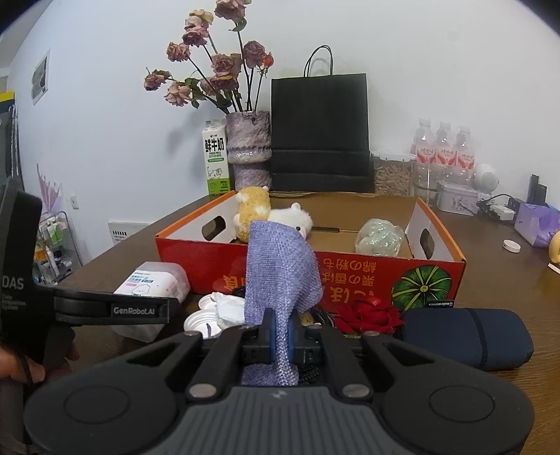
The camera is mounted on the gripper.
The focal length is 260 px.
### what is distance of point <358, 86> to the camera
Point <358, 86> sits 506mm from the camera.

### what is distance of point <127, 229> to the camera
Point <127, 229> sits 1137mm from the camera.

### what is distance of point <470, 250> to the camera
Point <470, 250> sits 362mm from the camera.

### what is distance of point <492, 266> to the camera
Point <492, 266> sits 307mm from the camera.

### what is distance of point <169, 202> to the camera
Point <169, 202> sits 984mm from the camera.

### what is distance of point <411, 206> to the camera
Point <411, 206> sits 393mm from the camera.

